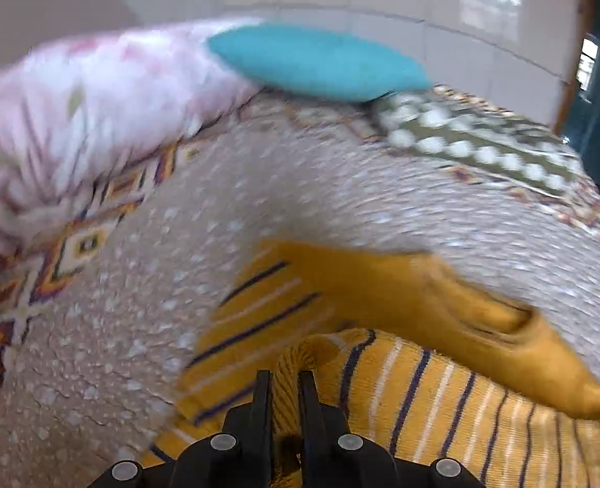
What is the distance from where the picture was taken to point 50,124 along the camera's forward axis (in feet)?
0.959

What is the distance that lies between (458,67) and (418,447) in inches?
78.45

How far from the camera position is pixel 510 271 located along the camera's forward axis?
32.5 cm

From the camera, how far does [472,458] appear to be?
16.0 cm

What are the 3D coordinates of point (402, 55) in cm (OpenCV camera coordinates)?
(19.7, -36.3, 50.6)

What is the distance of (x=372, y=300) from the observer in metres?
0.280

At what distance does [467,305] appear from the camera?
0.886ft

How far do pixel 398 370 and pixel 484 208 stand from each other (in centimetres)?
34.0

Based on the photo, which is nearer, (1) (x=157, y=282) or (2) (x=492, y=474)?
(2) (x=492, y=474)

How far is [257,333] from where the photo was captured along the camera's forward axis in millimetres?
257

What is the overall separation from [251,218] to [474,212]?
0.997 ft

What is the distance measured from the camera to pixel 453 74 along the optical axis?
5.074 ft

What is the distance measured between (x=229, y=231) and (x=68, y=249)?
21.3 centimetres

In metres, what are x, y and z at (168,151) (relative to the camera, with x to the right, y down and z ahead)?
(-0.224, -0.168, 0.507)

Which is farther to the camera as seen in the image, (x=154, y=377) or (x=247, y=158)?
(x=247, y=158)

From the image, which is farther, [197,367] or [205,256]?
[205,256]

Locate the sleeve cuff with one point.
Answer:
[285, 389]

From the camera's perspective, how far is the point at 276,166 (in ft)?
1.476
